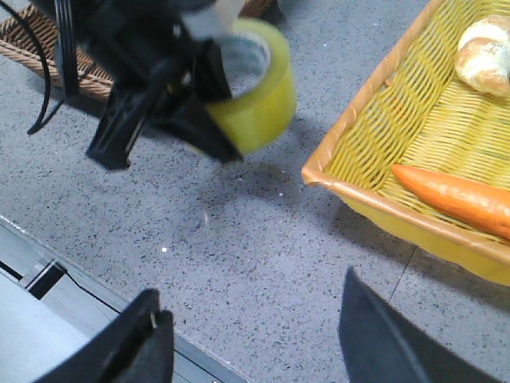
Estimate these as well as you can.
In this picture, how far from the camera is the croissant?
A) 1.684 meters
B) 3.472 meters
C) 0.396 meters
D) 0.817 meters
C) 0.396 meters
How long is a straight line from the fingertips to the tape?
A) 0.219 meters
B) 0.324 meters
A) 0.219 meters
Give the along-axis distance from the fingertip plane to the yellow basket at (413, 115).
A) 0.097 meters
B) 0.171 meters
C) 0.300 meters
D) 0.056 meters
C) 0.300 meters
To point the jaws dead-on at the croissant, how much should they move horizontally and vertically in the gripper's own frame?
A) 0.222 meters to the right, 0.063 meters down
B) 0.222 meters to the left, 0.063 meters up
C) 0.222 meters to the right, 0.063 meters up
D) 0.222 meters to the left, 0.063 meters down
C) 0.222 meters to the right, 0.063 meters up
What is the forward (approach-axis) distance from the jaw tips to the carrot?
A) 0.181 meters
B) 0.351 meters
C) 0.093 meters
A) 0.181 meters
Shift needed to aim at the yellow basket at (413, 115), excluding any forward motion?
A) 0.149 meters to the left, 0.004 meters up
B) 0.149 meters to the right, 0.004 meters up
B) 0.149 meters to the right, 0.004 meters up
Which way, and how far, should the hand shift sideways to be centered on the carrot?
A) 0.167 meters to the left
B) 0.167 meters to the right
B) 0.167 meters to the right
